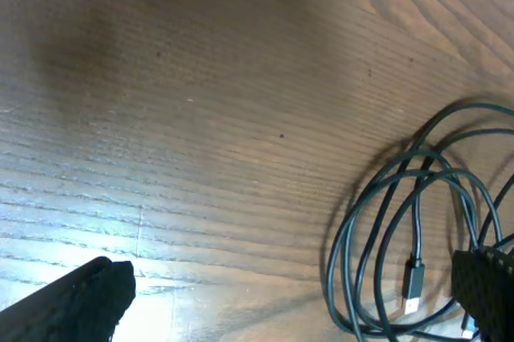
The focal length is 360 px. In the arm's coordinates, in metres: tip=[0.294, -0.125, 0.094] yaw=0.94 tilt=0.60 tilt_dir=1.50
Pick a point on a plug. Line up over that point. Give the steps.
Plug: pixel (414, 269)
Spot straight below the gripper: (187, 183)
Gap right in the picture ≈ 0.166 m
Gap up in the picture ≈ -0.086 m
Picture right, in the arm's axes = (cos(yaw), sin(yaw)) = (cos(0.94), sin(0.94)) = (0.590, 0.808)
Picture up, in the arm's axes = (-sin(yaw), cos(yaw)) = (-0.808, 0.590)
Move = gap right · picture right + gap up · picture up = 0.166 · (0.590, 0.808) + (-0.086) · (-0.808, 0.590) = (0.167, 0.083) m
New position = tip + move = (0.294, -0.125) + (0.167, 0.083) = (0.461, -0.042) m
Length of the move = √(0.167² + 0.083²) = 0.186 m
Lined up to begin with (within 0.02 m)? 0.186 ≥ 0.02, so no
